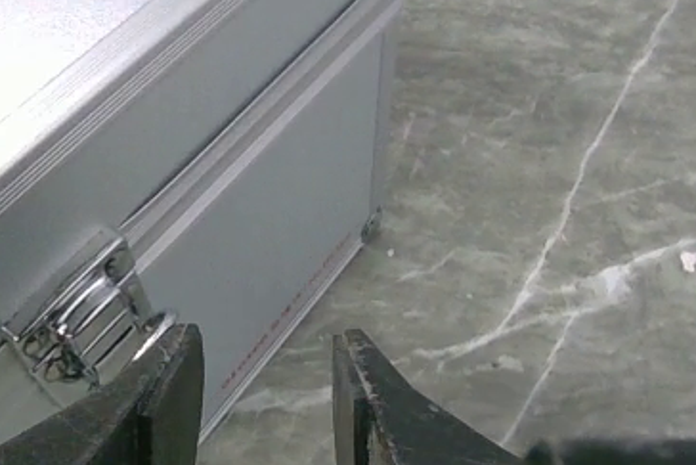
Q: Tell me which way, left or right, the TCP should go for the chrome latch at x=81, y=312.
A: left
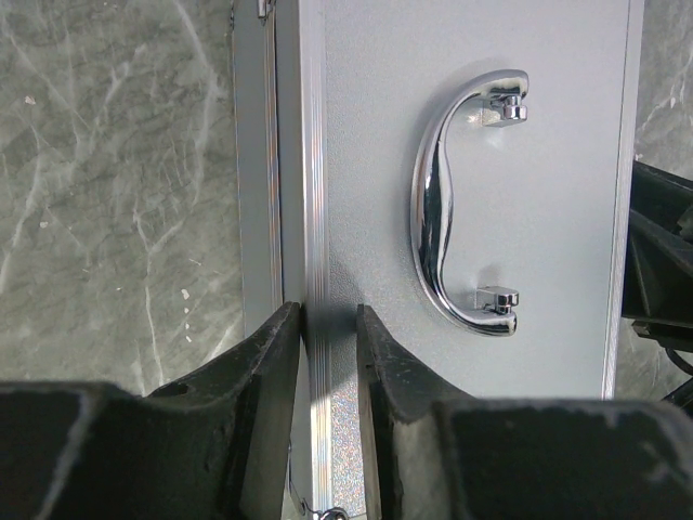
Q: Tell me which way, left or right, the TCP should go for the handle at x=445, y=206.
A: right
